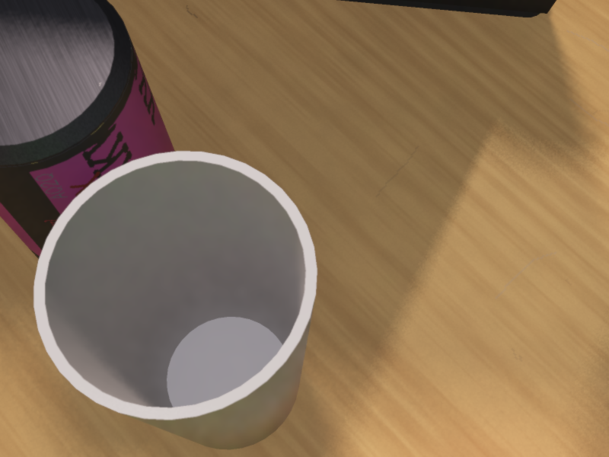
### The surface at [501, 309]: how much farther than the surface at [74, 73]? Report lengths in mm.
92 millimeters.

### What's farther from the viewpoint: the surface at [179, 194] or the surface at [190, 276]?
The surface at [190, 276].

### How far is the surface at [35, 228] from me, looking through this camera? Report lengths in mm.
290 millimeters.

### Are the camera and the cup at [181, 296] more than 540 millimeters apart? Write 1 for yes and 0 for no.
0

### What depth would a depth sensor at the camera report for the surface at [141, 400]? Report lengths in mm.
284 millimeters.

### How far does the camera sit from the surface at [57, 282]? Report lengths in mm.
246 millimeters.

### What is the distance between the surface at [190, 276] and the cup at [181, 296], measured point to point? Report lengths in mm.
13 millimeters.

